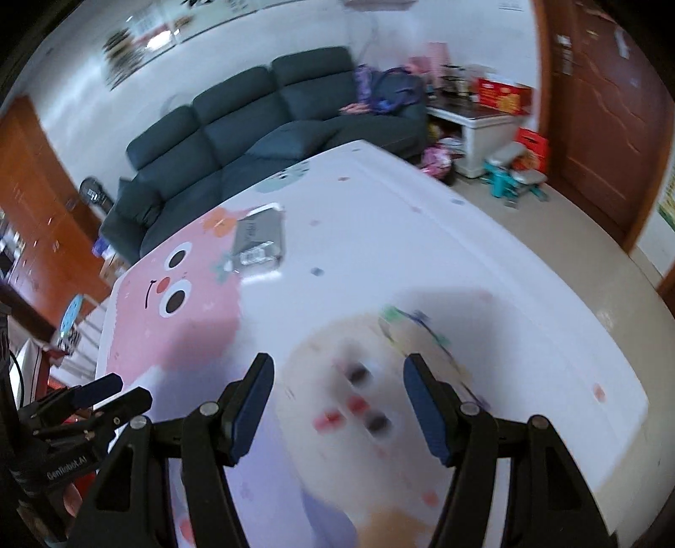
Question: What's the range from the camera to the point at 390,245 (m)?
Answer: 0.279 m

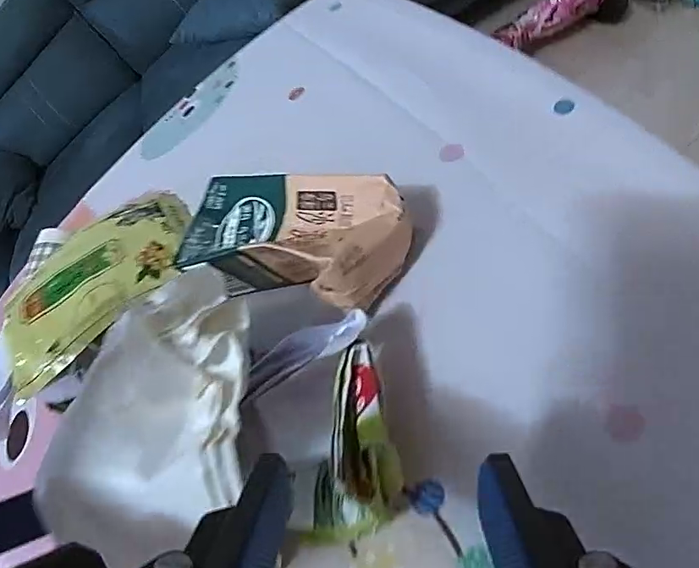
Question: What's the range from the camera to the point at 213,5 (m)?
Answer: 1.087 m

